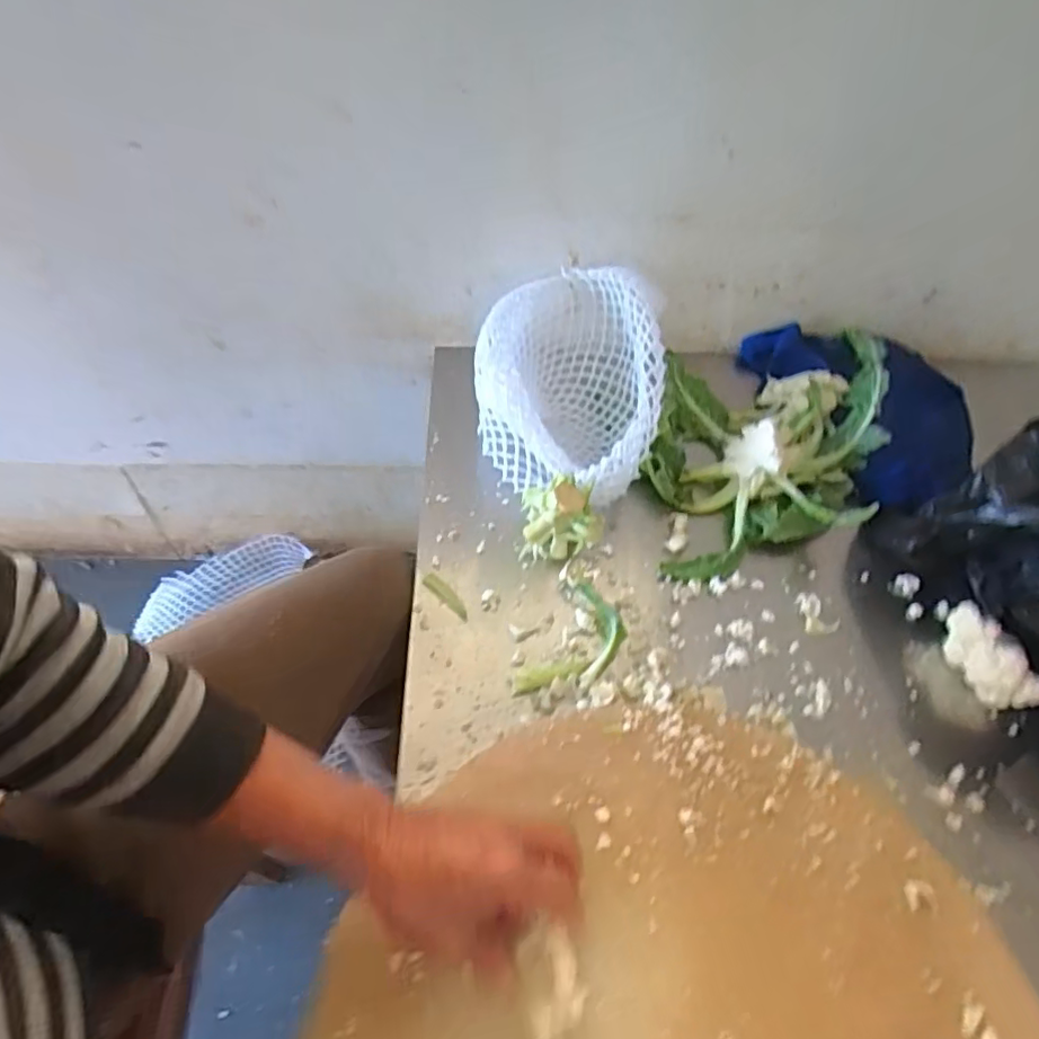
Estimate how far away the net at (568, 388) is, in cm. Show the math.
Edges: (597, 267), (597, 508)
Actual size ~ 22.8 cm
Size in pixels = 508 - 267 = 241 px
Focal length ~ 660 px
Depth = focal length * actual size / size in pixels = 660 * 22.8 / 241 = 62.4 cm
